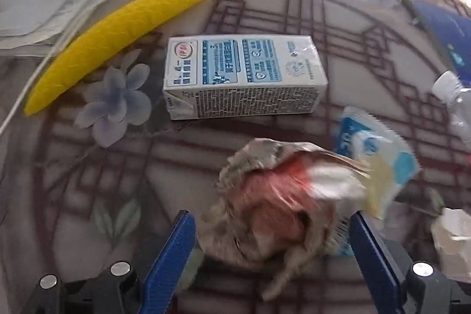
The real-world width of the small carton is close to 6.0 cm.
